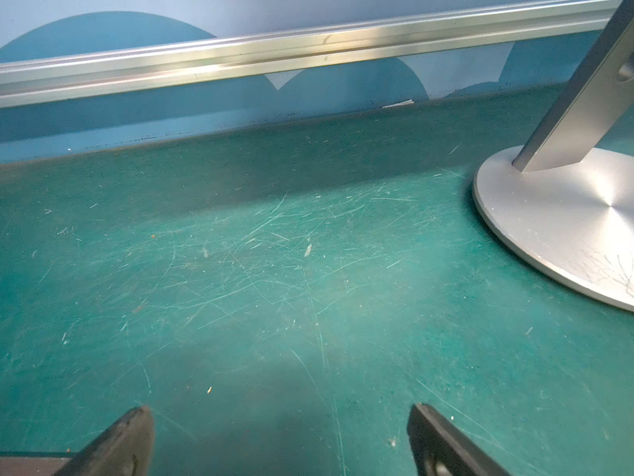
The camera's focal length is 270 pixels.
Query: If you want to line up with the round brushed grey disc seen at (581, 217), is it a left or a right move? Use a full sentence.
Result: To bring the tool in line with the round brushed grey disc seen at (581, 217), nudge it right.
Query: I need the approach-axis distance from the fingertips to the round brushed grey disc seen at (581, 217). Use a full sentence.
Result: Moving straight along its axis, the tool tip reaches the level of the round brushed grey disc seen at (581, 217) after 0.138 metres.
